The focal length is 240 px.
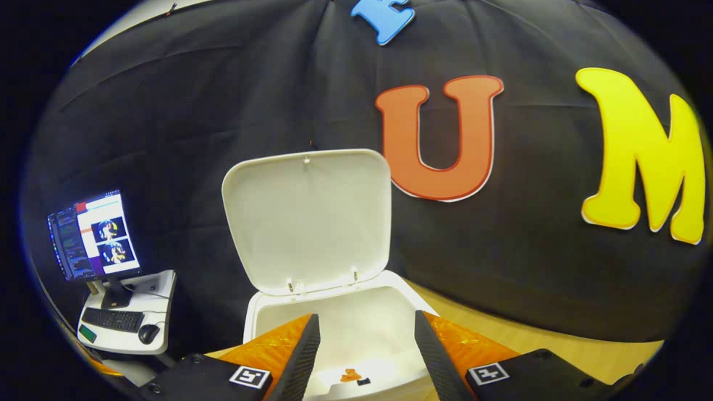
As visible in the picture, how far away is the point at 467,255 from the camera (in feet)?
1.42

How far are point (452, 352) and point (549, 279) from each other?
39.4cm

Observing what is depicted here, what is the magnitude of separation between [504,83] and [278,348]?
494mm

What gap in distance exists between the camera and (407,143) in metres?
0.51

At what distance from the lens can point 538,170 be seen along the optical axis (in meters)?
0.30

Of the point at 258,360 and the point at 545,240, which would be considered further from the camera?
the point at 545,240

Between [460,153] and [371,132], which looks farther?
[371,132]

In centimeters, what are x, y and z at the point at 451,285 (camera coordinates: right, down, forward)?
(22.9, 23.1, 49.4)

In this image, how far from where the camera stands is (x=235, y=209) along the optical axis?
0.23m

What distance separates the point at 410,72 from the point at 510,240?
469mm

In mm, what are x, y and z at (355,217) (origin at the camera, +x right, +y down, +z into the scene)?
(-2, 24, 285)

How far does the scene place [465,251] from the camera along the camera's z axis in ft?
1.44

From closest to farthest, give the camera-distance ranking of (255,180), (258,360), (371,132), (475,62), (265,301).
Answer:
(258,360) < (255,180) < (265,301) < (475,62) < (371,132)

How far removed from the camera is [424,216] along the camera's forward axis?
20.01 inches

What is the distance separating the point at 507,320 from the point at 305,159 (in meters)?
0.61

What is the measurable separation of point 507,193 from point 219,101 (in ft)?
3.01

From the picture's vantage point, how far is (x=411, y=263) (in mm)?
575

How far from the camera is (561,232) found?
0.28 m

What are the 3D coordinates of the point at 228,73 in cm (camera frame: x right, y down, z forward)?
(-47.5, -53.9, 63.7)

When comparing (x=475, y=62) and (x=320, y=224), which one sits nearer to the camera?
(x=320, y=224)

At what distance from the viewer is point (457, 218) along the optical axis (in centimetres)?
44.0

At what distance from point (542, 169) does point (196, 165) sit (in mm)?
1017

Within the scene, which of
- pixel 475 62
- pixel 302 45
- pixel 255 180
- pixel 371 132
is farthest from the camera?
pixel 302 45
